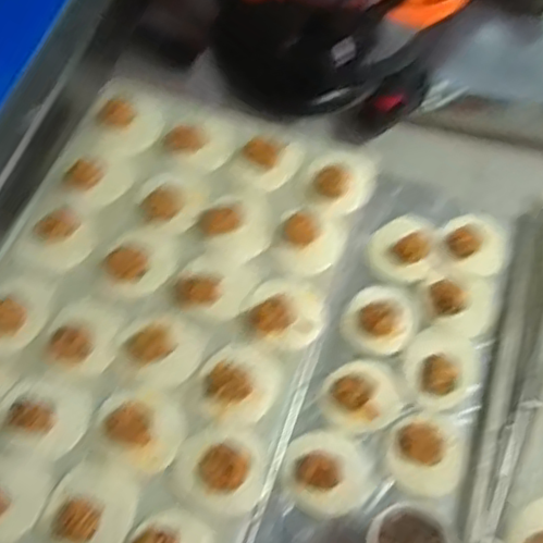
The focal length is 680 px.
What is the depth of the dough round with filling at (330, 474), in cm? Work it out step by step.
Endpoints: (280, 473), (369, 473)
True size ~ 9.5 cm
Size in the image = 369 - 280 = 89 px
Distance = focal length * true size / size in the image = 680 * 9.5 / 89 = 72.6 cm
